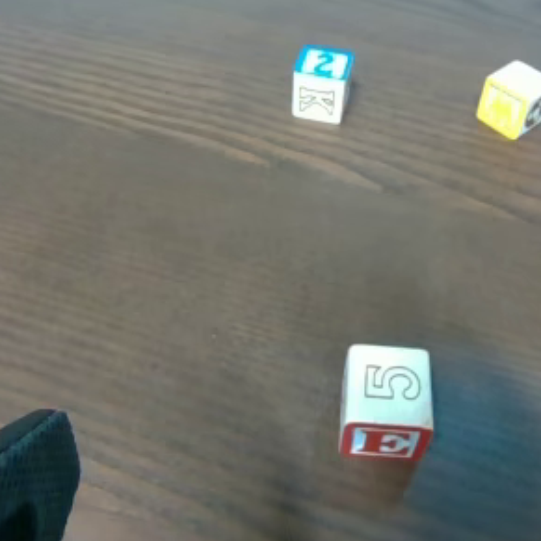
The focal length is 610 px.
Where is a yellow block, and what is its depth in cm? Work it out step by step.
Position in the image: (502, 108)
Endpoints: (482, 97), (522, 123)
Apparent span = sqrt((522 - 482)^2 + (123 - 97)^2) = 48 px
Real span: about 2.9 cm
Depth = focal length * real span / apparent span = 610 * 2.9 / 48 = 36.9 cm
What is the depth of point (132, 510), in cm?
20.2
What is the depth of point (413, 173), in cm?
32.9
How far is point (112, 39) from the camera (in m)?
0.389
